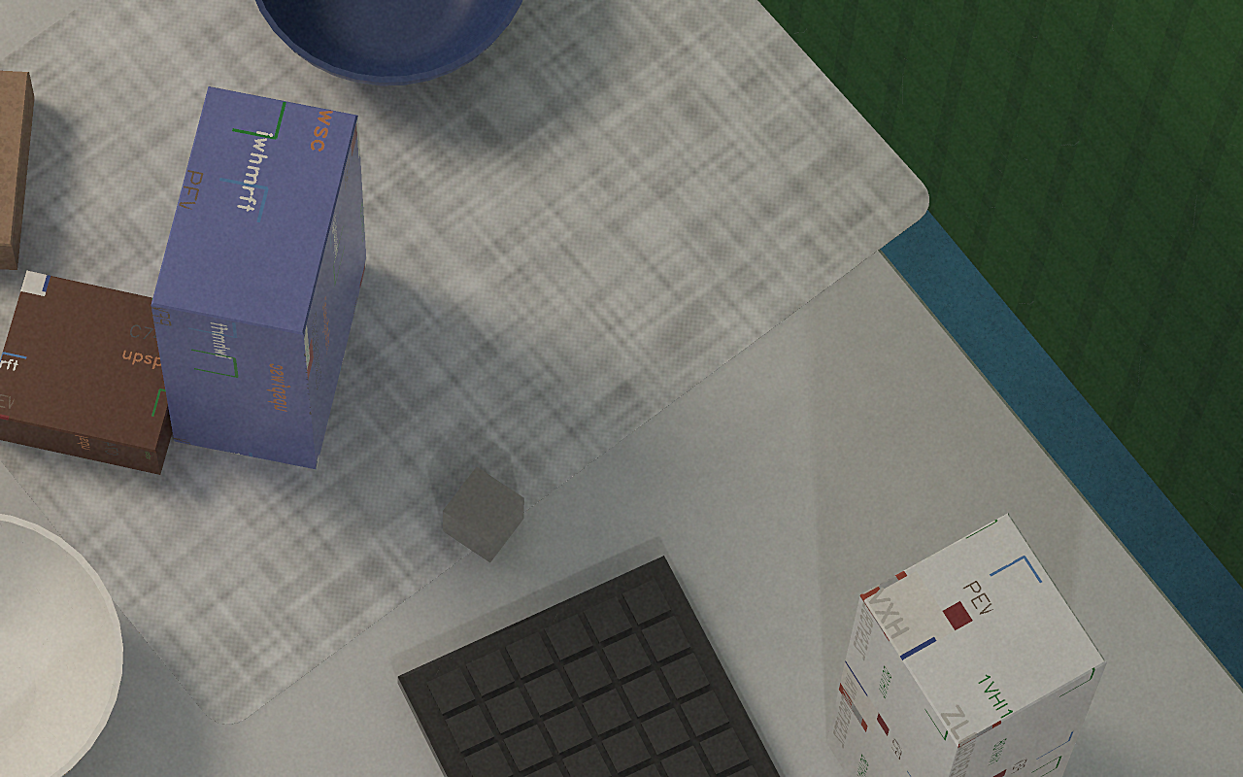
Question: If I'm looking through this camera, how far away is the spot at (508, 255)?
[A] 209 cm
[B] 319 cm
Answer: [A] 209 cm

Question: How far is the cube at (483, 514) from where the picture was taken?
[A] 92 cm
[B] 201 cm
Answer: [B] 201 cm

Question: I need to know: is the box at (965, 667) over 70 cm from the camera?
[A] No
[B] Yes
Answer: [B] Yes

Question: Let me know the depth of the spot at (130, 567).
[A] 112 cm
[B] 34 cm
[C] 202 cm
[D] 62 cm
Answer: [C] 202 cm

Question: How far into the scene is the spot at (484, 373), counting from the camera?
[A] 131 cm
[B] 206 cm
Answer: [B] 206 cm

